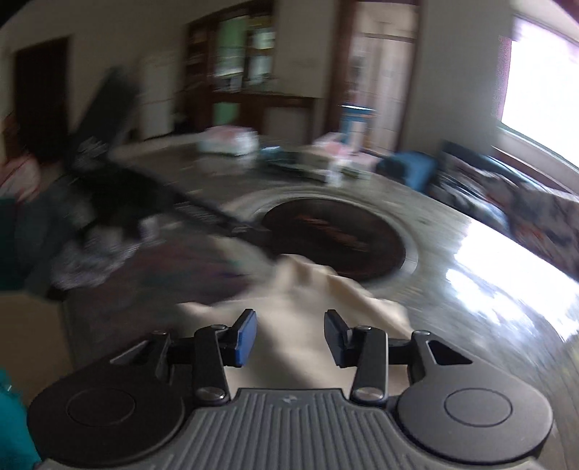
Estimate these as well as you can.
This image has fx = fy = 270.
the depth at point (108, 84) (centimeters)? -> Approximately 12.5 centimeters.
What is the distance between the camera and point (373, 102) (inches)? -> Around 151.9 inches.
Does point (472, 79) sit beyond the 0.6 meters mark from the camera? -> yes
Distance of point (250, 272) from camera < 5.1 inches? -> no
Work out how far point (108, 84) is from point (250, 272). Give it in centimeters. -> It comes to 23.5 centimeters.
